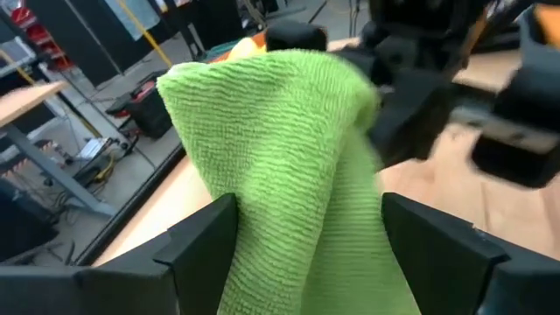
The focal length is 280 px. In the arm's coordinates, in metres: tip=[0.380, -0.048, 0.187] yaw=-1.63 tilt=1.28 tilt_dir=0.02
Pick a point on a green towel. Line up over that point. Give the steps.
Green towel: pixel (273, 110)
Going straight down, the gripper lands at: (308, 209)
Error right in the image ≈ -0.004 m
Error up in the image ≈ 0.021 m
Image right, in the arm's axes = (cos(yaw), sin(yaw)) = (cos(-1.63), sin(-1.63)) = (-0.059, -0.998)
Image up, in the arm's axes = (-sin(yaw), cos(yaw)) = (0.998, -0.059)
Move = error right × image right + error up × image up = -0.004 × (-0.059, -0.998) + 0.021 × (0.998, -0.059) = (0.021, 0.003) m
Target = tip + move = (0.380, -0.048) + (0.021, 0.003) = (0.401, -0.045) m
Distance to move = √(0.021² + 0.003²) = 0.021 m
Lined up before the move (within 0.02 m)? 0.021 ≥ 0.02, so no
